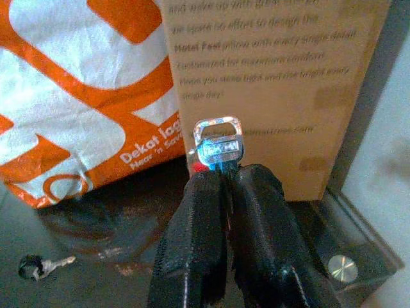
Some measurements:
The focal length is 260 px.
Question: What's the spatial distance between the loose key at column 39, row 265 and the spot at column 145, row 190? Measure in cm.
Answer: Looks like 15.7cm.

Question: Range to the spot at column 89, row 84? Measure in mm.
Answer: 275mm or so.

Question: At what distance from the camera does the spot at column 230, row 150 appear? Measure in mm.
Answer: It's roughly 103mm from the lens.

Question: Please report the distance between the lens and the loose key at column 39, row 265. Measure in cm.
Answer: 31.0cm from the camera.

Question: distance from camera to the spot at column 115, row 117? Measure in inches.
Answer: 12.0in or so.

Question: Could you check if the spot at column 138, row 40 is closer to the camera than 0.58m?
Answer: yes

